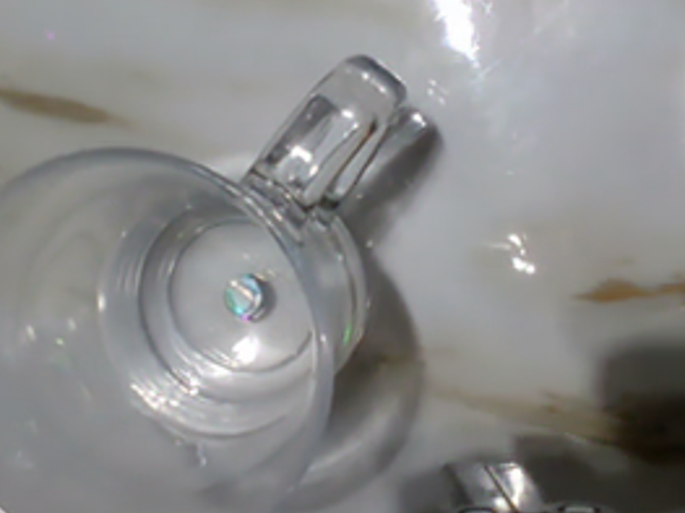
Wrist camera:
Distance of the spot at (308, 266) from camera < 40 centimeters? Write 1 for yes and 0 for no. -> 1
does the spot at (253, 269) exceed 80 centimeters in distance from the camera
Write 1 for yes and 0 for no. -> 0
I need to know which of the spot at (319, 311) and the spot at (420, 493) is farther from the camera. Tell me briefly. -> The farther one is the spot at (420, 493).
I'd like the distance from the camera to the spot at (530, 11). Tell me briefly. -> That's 35.5 centimeters.
distance from camera to the spot at (644, 347)? Tell me briefly. -> Approximately 36.0 centimeters.
